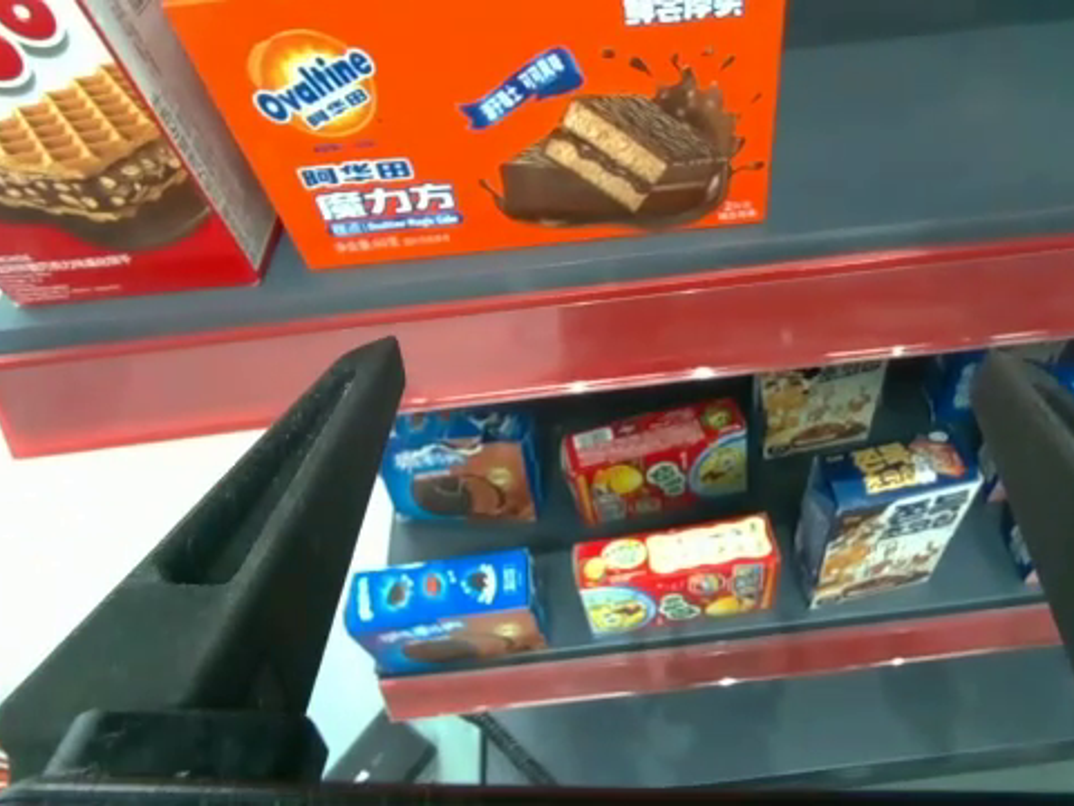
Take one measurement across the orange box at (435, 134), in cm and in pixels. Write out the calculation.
Real size ≈ 17.2 cm
Edges: (236, 134), (773, 134)
Size in pixels = 773 - 236 = 537 px
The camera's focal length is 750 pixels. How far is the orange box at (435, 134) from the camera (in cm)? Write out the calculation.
Depth = focal length × real size / size in pixels = 750 × 17.2 / 537 = 24.0 cm
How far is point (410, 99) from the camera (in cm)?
22.6
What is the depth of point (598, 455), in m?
0.595
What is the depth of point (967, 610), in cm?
58.7
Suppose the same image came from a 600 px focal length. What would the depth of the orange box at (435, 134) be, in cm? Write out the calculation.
Depth = focal length × real size / size in pixels = 600 × 17.2 / 537 = 19.2 cm
